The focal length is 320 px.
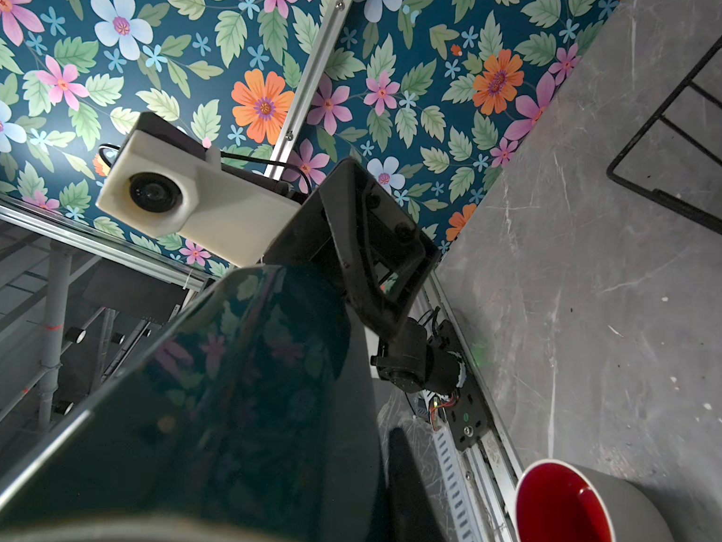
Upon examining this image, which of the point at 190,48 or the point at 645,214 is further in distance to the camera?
the point at 190,48

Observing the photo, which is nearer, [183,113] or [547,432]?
[547,432]

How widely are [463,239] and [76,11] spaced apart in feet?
2.482

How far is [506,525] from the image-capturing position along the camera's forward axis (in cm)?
35.5

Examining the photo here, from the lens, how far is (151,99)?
0.582 m

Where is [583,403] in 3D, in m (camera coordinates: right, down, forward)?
(0.235, 0.130, 0.328)

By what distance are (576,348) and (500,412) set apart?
0.127 meters

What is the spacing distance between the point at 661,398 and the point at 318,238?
1.076ft

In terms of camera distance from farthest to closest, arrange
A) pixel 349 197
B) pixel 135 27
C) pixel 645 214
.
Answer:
pixel 135 27 → pixel 645 214 → pixel 349 197

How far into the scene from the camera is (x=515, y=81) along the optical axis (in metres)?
0.591

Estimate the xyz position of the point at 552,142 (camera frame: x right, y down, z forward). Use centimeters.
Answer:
(31.4, -19.7, 50.2)

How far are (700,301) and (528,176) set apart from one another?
31.4 cm

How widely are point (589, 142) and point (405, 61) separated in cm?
33.6

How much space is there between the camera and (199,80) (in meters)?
0.571

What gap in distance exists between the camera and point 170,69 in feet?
1.841

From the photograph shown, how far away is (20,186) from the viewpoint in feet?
2.134

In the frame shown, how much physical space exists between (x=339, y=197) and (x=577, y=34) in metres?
0.694

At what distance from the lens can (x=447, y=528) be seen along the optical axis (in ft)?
1.375

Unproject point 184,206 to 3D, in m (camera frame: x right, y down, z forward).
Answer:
(-0.080, -0.028, 0.147)

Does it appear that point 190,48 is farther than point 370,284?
Yes

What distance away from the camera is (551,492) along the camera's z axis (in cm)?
28.1

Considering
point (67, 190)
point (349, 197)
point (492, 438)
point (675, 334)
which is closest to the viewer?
point (349, 197)

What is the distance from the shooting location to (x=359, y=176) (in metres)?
0.143
